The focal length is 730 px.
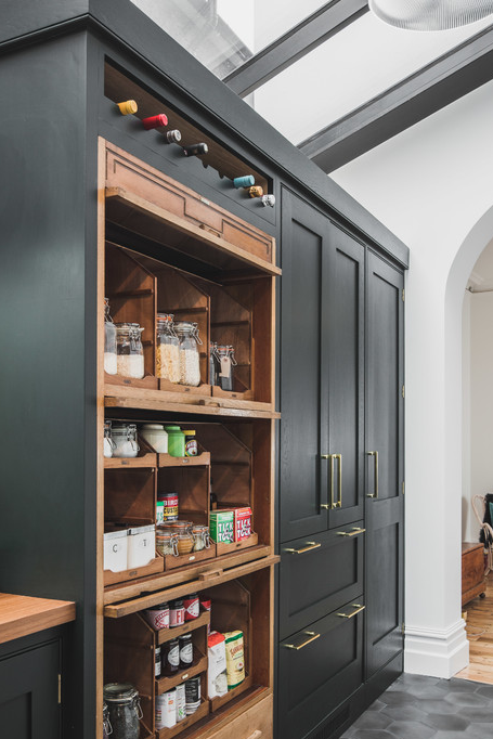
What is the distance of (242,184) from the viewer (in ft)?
7.77

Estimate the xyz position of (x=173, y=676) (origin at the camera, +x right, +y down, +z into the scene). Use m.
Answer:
(-0.20, 0.86, 1.98)

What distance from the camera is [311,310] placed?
294cm

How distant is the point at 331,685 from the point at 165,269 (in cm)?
185

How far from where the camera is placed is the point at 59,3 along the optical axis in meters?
1.73

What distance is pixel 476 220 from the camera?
4.10 meters

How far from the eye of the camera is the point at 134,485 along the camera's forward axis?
197 centimetres

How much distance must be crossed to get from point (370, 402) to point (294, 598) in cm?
122

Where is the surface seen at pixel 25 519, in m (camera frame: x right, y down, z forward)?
(-0.52, 0.35, 1.69)

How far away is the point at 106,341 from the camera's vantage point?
180 cm

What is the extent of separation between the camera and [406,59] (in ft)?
12.5

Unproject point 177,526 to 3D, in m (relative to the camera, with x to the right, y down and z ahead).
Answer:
(-0.20, 0.46, 2.10)

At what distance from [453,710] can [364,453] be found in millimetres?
1282

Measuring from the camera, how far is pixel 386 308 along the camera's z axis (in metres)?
3.92

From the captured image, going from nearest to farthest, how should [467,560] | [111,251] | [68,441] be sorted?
[68,441] → [111,251] → [467,560]

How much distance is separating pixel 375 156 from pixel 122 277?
2726 mm

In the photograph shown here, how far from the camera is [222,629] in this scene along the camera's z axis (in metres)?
2.52

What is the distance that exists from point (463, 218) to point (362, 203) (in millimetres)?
592

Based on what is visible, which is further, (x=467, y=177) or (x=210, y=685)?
(x=467, y=177)

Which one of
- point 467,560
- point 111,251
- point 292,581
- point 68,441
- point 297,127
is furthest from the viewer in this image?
point 467,560

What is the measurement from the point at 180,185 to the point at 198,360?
1.66 feet

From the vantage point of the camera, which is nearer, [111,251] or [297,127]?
[111,251]

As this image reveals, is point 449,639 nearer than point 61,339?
No
